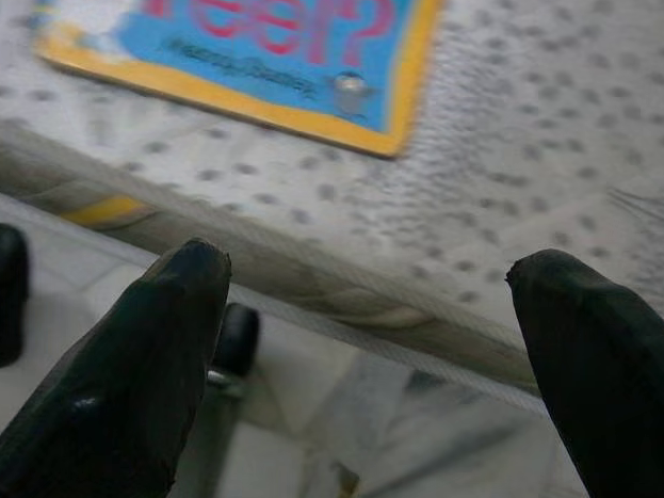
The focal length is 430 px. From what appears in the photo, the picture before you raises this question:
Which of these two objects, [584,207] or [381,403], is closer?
[584,207]

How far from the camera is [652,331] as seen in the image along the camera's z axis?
6.5 cm

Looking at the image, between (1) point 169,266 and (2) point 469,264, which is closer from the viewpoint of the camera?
(1) point 169,266

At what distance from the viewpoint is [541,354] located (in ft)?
0.291

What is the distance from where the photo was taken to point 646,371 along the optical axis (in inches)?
2.38

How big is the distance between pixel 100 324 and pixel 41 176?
17.2 centimetres

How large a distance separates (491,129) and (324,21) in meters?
0.101

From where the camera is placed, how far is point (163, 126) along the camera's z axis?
0.655ft

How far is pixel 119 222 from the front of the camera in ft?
0.672

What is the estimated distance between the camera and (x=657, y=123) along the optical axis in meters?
0.235

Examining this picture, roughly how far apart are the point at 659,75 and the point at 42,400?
305mm

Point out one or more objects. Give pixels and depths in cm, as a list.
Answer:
- book (259, 48): 19.9 cm
- mattress (527, 156): 22.6 cm

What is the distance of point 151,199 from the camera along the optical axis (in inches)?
7.97

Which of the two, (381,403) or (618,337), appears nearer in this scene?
(618,337)

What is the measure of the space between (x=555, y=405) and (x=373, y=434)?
25.98 inches

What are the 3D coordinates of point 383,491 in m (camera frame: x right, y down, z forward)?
(0.084, 0.396, 0.693)

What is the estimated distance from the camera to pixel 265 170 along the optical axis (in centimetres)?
20.8

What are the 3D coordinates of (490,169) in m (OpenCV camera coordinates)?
(0.084, -0.042, 0.223)
